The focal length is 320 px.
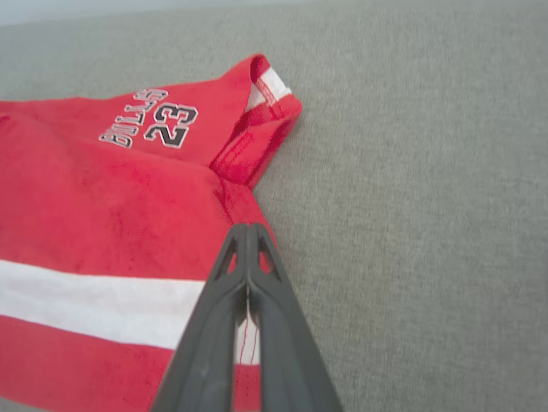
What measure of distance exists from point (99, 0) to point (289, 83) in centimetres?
44.4

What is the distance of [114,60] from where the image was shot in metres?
0.264

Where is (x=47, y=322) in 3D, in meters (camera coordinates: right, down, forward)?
(-0.114, 0.059, 0.152)

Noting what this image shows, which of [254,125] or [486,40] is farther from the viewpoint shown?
[486,40]

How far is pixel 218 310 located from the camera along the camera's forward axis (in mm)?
67

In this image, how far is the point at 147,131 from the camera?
20.8 centimetres

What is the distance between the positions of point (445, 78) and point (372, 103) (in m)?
0.048

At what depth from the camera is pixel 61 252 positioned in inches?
5.71

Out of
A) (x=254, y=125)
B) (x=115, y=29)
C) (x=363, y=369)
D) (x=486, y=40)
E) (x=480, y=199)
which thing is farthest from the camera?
(x=115, y=29)

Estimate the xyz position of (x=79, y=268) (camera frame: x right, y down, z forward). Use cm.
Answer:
(-9.1, 2.9, 14.2)

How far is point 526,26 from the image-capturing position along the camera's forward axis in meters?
0.212

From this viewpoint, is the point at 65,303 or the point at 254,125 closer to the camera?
the point at 65,303

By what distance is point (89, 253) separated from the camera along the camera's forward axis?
14.4 cm

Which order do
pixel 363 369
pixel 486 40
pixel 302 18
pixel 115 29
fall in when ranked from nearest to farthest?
pixel 363 369
pixel 486 40
pixel 302 18
pixel 115 29

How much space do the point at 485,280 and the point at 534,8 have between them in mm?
207

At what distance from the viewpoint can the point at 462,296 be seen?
0.482ft

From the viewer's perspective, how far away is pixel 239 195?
0.544 feet

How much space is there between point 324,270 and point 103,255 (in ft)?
0.351

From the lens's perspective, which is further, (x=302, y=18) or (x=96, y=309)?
(x=302, y=18)

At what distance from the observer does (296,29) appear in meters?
0.246

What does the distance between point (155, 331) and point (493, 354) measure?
0.149m

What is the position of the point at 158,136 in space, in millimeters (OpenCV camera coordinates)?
(-77, -46, 204)

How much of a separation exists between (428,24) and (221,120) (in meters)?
0.166
